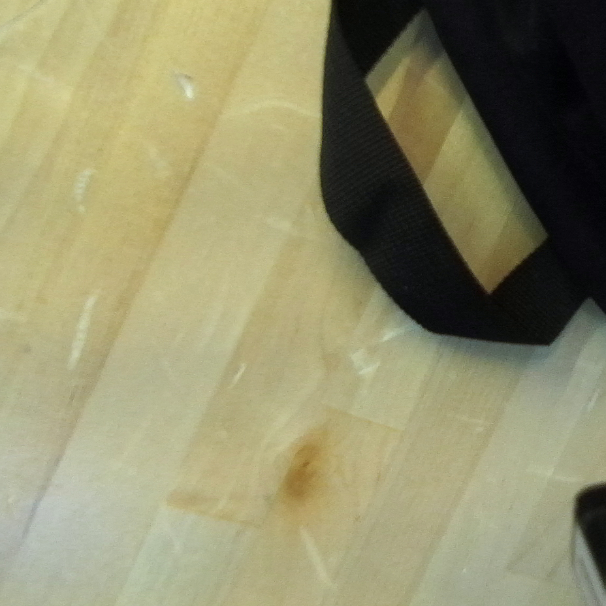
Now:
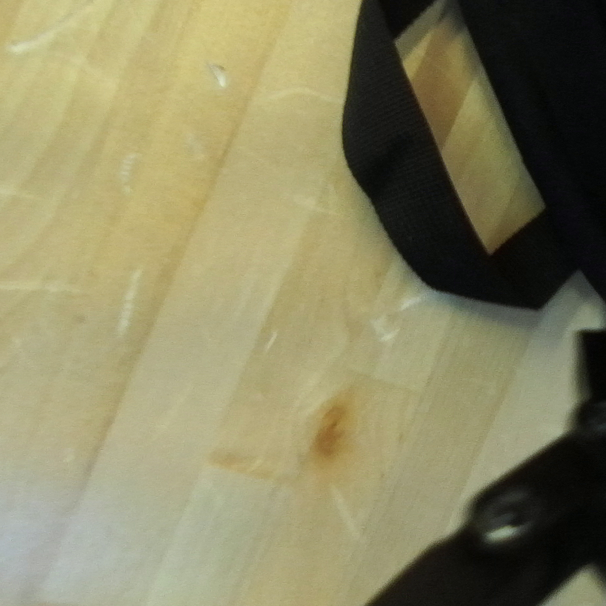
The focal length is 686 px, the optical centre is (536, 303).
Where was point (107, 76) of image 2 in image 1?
[60, 84]
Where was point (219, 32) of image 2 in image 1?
[187, 38]
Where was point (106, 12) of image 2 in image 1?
[60, 14]
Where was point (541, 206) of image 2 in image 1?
[542, 234]
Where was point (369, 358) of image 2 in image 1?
[346, 393]
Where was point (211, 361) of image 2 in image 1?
[172, 395]
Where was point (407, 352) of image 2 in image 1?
[387, 387]
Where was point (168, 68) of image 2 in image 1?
[129, 76]
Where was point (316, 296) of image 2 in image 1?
[289, 327]
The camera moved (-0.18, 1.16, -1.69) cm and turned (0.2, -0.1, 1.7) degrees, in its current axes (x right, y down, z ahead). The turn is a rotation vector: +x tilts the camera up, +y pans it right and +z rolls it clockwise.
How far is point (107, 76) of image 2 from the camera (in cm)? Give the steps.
Match in image 1: (60, 84)
Lens distortion: small
With the camera's turn undone = (60, 84) rotated by (-0.2, 0.1, -1.7) degrees = (56, 101)
Shift in x = 56 - 107 = -51 px
Pixels from centre = 56 - 536 = -480 px
Depth = (focal length * move right - pixels from centre * move ahead) / shift = (686 * (-0.18) - (-480) * (-1.69)) / (-51) = (-123.48 - 811.2) / (-51) = -934.68 / (-51) = 18.3 cm
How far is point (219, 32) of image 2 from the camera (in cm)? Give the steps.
Match in image 1: (187, 38)
Lens distortion: small
With the camera's turn undone = (187, 38) rotated by (-0.2, 0.1, -1.7) degrees = (181, 51)
Shift in x = 181 - 219 = -38 px
Pixels from centre = 181 - 536 = -355 px
Depth = (focal length * move right - pixels from centre * move ahead) / shift = (686 * (-0.18) - (-355) * (-1.69)) / (-38) = (-123.48 - 599.95) / (-38) = -723.43 / (-38) = 19.0 cm
